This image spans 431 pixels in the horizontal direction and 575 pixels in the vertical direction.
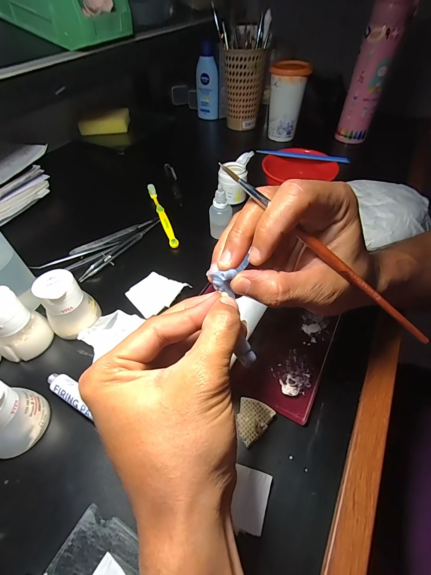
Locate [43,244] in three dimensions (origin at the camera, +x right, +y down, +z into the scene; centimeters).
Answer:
(-32.7, -8.2, 52.3)

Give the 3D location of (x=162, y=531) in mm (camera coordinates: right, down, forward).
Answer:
(-22, 100, 113)

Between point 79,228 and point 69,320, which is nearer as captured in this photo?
point 69,320

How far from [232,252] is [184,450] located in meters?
0.11

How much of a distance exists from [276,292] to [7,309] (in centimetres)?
23.9

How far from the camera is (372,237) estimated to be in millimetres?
347

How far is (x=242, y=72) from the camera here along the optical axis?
55.3 centimetres

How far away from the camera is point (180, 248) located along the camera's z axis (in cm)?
38.3

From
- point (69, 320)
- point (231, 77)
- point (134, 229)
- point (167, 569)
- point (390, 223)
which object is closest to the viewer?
point (167, 569)

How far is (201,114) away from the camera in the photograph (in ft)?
2.26

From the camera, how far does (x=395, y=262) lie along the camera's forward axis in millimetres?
228

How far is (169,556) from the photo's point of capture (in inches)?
4.29

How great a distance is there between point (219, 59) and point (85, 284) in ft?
1.89

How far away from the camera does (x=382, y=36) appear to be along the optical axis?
17.99 inches

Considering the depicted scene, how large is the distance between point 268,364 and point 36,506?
8.31 inches

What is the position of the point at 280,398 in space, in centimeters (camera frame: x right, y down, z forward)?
(5.7, 9.6, 23.9)

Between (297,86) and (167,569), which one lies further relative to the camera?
(297,86)

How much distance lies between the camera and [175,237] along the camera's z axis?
1.269 feet

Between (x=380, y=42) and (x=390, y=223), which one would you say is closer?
(x=390, y=223)

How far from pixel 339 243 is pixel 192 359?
118mm

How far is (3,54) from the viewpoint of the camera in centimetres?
54.4

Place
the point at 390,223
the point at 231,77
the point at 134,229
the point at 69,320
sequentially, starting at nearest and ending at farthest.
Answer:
the point at 69,320 < the point at 390,223 < the point at 134,229 < the point at 231,77

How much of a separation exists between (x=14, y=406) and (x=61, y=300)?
0.09 meters
